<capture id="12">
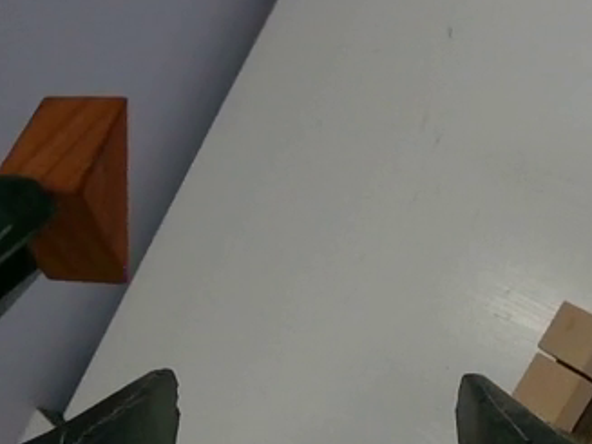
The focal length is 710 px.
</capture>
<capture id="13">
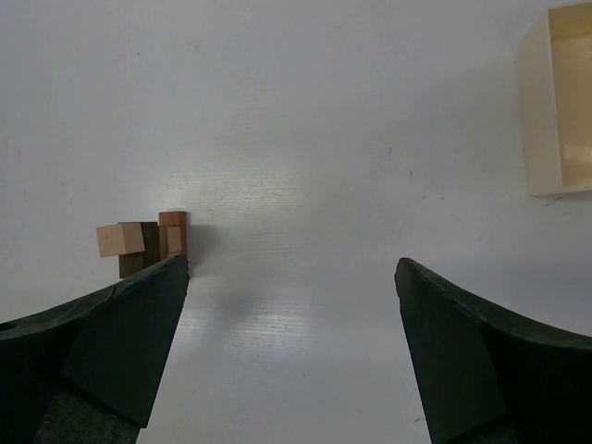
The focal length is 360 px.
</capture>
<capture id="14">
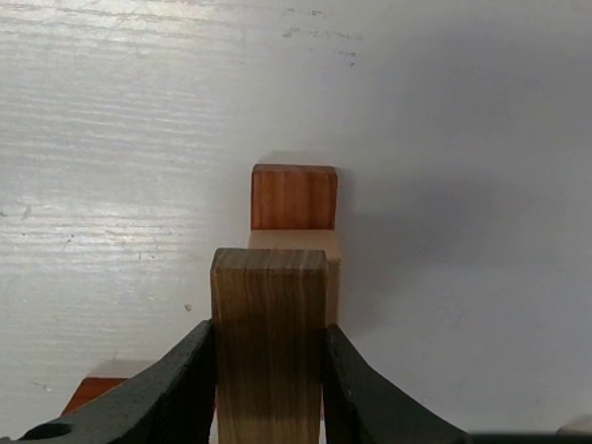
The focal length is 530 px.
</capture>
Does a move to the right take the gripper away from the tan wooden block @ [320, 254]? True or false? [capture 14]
False.
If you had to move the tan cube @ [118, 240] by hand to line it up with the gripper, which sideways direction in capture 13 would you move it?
right
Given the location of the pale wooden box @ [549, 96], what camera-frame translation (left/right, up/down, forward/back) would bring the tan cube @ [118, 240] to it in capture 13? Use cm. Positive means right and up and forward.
40.5, 13.3, -1.5
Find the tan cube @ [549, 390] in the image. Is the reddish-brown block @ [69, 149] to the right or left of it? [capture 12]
left
